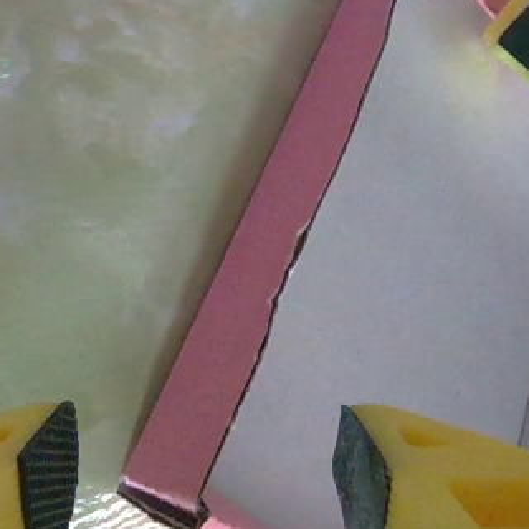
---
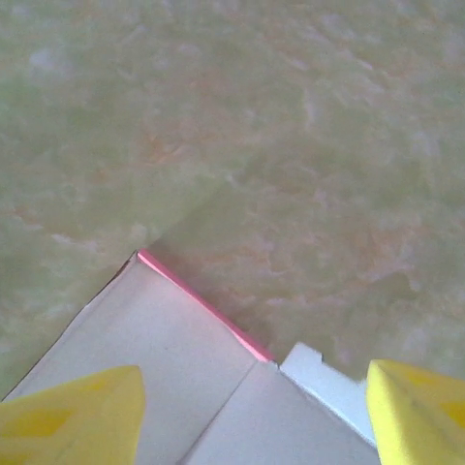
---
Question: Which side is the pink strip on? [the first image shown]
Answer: left

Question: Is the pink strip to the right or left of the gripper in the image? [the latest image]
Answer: left

